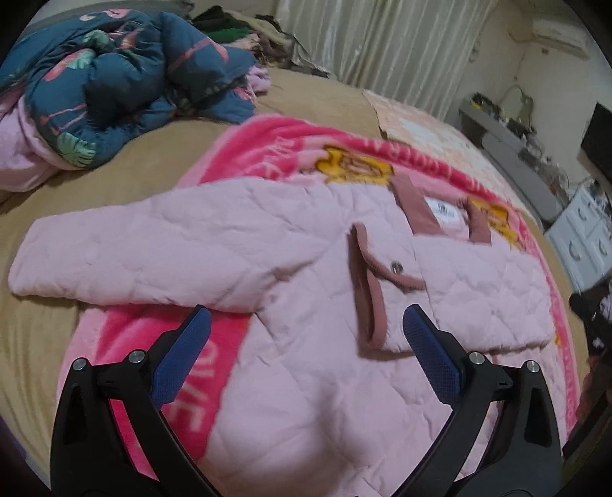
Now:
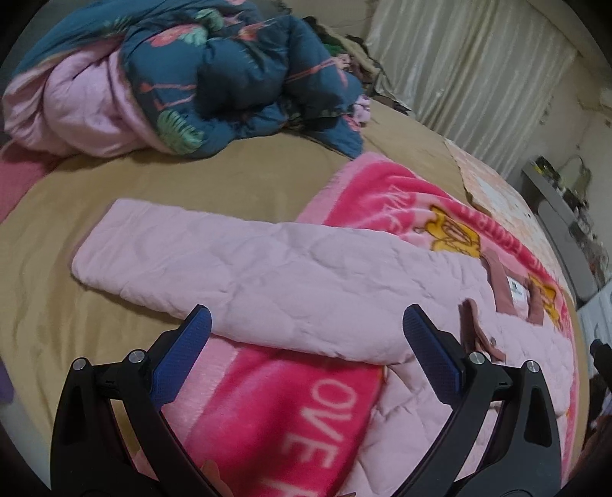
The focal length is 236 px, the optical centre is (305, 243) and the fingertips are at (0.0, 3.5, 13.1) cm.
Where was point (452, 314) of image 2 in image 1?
[335, 245]
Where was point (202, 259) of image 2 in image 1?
[83, 245]
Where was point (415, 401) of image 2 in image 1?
[274, 350]
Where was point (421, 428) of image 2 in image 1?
[292, 385]
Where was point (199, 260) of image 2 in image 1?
[80, 246]
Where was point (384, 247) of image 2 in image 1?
[236, 190]
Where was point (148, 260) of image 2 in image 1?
[49, 259]
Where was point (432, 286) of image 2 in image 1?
[303, 219]
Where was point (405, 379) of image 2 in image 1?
[267, 325]
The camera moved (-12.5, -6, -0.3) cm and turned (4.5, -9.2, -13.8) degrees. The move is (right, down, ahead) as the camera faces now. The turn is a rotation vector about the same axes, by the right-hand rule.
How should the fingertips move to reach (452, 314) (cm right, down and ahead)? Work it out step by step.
In image 1: (335, 245)
Lens distortion: too large to triangulate
Depth ≈ 26.0 cm
Right of the camera ≈ 19.6 cm
Down from the camera ≈ 9.5 cm
Offset = (right, down, depth) - fingertips = (19.6, 9.5, 26.0) - (0.0, 3.5, 13.1) = (19.6, 6.0, 12.9) cm
Would the fingertips close on that exact spot? no
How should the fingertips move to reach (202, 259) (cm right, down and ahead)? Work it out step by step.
In image 1: (83, 245)
Lens distortion: too large to triangulate
Depth ≈ 24.1 cm
Right of the camera ≈ -11.2 cm
Down from the camera ≈ 1.8 cm
Offset = (right, down, depth) - fingertips = (-11.2, 1.8, 24.1) - (0.0, 3.5, 13.1) = (-11.2, -1.7, 11.0) cm
Would the fingertips close on that exact spot? no
